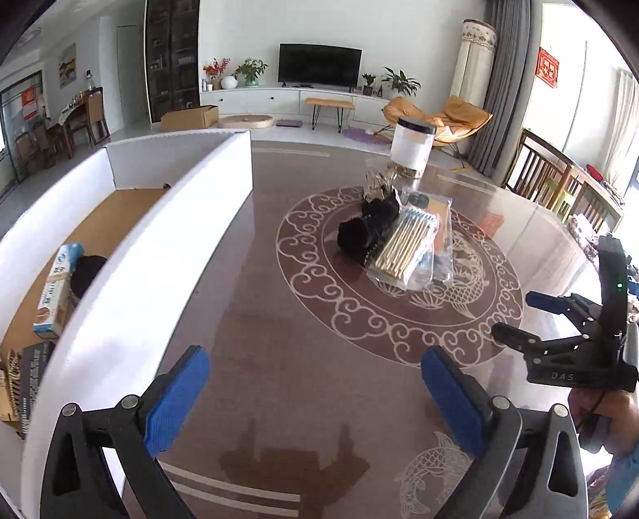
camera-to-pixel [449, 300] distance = 27.1 cm
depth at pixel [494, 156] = 197.6 cm
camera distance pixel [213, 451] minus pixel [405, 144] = -31.4 cm
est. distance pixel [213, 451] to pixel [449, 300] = 28.8 cm
